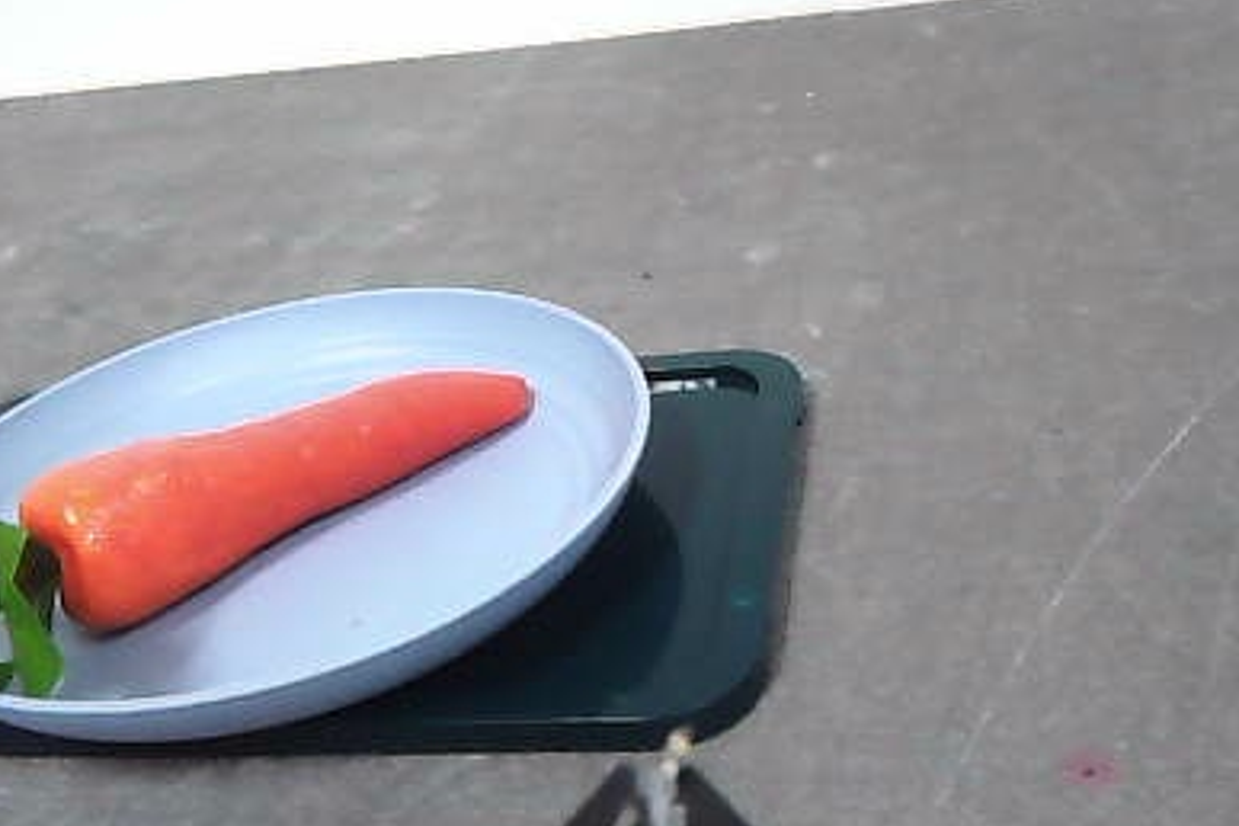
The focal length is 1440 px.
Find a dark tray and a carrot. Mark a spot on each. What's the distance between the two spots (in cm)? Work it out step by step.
Dark tray: at (651, 641), depth ~ 33.0 cm
Carrot: at (148, 520), depth ~ 34.2 cm
Difference in the image plane ~ 12.2 cm
Depth difference = 34.2 - 33.0 = 1.2 cm
Total distance = sqrt(difference in the image plane**2 + depth difference**2) = sqrt(12.2**2 + 1.2**2) = 12.3 cm
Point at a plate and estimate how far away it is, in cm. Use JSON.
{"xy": [404, 577], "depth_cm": 36.0}
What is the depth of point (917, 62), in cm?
63.9
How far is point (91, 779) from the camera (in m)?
0.328
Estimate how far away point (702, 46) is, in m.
0.704
